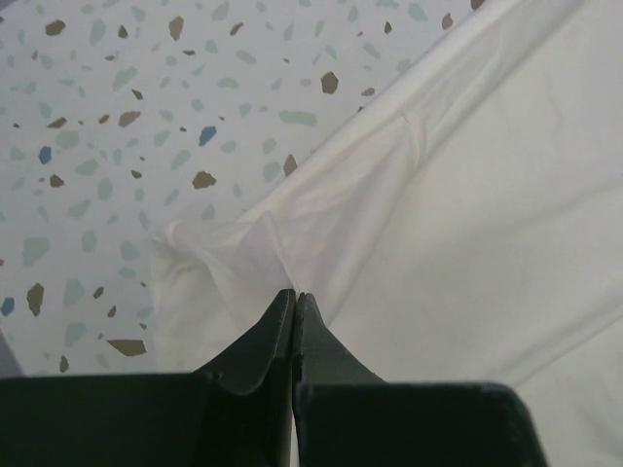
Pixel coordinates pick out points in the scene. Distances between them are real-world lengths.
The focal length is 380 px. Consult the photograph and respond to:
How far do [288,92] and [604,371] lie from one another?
31.9 cm

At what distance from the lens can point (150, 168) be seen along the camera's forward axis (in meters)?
0.317

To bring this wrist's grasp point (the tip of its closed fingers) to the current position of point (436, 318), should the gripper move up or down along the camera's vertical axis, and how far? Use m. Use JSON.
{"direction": "down", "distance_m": 0.037}

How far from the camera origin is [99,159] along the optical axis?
32.2 cm

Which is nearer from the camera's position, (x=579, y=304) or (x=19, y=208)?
(x=579, y=304)

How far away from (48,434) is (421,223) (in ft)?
0.927

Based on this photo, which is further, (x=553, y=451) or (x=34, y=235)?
(x=34, y=235)

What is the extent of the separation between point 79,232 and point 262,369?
0.308 metres

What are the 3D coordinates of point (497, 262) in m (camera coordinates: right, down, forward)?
(0.136, 0.019, 0.285)

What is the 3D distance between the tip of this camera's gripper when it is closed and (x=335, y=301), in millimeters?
146

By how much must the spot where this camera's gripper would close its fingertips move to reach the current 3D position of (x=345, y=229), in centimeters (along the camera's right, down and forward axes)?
(2.9, -3.0, 14.6)

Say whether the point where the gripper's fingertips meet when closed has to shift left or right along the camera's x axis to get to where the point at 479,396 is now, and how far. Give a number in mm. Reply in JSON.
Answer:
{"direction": "right", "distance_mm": 22}

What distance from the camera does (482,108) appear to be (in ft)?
0.978

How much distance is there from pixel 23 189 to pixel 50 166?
0.030 m

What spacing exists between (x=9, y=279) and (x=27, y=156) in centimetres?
10.8

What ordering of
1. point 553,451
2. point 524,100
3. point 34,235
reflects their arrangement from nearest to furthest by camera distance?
point 553,451 → point 524,100 → point 34,235

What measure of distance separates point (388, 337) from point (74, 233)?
272 millimetres

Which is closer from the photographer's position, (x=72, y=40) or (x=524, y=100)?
(x=524, y=100)

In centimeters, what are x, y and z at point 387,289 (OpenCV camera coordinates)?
(5.3, 4.0, 29.0)

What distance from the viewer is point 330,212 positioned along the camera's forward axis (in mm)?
299

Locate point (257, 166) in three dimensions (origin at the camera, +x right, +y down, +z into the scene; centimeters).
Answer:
(-4.9, -5.7, 31.0)

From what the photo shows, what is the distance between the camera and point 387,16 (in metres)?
0.313

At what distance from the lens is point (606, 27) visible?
0.972 feet

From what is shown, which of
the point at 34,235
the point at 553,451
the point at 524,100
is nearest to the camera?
the point at 553,451

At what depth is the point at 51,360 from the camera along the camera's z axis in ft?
1.007

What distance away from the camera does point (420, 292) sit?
11.30 inches

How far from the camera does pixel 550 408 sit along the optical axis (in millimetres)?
271
